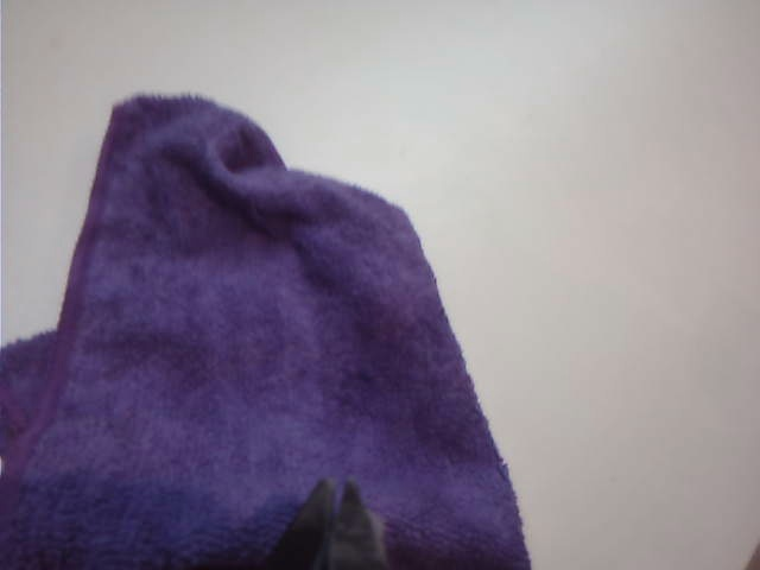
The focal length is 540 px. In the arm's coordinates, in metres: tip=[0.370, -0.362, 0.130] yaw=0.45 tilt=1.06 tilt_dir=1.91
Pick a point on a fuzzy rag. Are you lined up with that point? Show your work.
Fuzzy rag: pixel (252, 344)
Where the gripper would land if lowered straight down: (299, 551)
Gap right in the picture ≈ -0.024 m
Gap up in the picture ≈ 0.059 m
Picture right, in the arm's axes = (cos(yaw), sin(yaw)) = (cos(0.45), sin(0.45)) = (0.900, 0.435)
Picture up, in the arm's axes = (-sin(yaw), cos(yaw)) = (-0.435, 0.900)
Move = gap right * picture right + gap up * picture up = -0.024 * (0.900, 0.435) + 0.059 * (-0.435, 0.900) = (-0.047, 0.043) m
Goal = tip + move = (0.370, -0.362) + (-0.047, 0.043) = (0.323, -0.319) m
Distance to move = sqrt((-0.047)^2 + 0.043^2) = 0.064 m
Lined up (within 0.02 m)? 0.064 >= 0.02, so no
